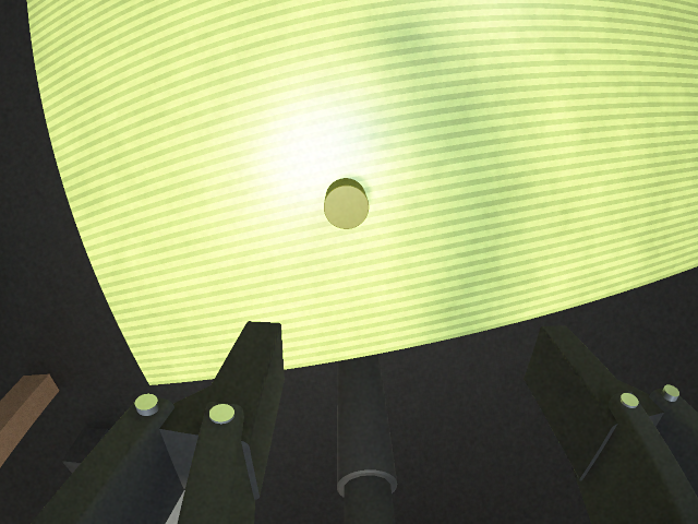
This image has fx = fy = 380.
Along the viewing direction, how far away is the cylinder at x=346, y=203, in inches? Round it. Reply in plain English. The camera sees the cylinder at x=346, y=203 at a depth of 13 inches.
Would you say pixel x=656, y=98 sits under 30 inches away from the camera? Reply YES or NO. YES.
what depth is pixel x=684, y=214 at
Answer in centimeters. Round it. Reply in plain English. From the lens, pixel x=684, y=214 is about 36 centimeters away.
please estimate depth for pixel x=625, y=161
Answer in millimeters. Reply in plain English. Measured from the camera, pixel x=625, y=161 is 341 millimeters away.
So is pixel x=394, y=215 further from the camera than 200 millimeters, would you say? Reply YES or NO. YES.
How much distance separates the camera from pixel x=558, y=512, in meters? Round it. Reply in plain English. Along the camera's viewing axis, pixel x=558, y=512 is 1.68 meters out.
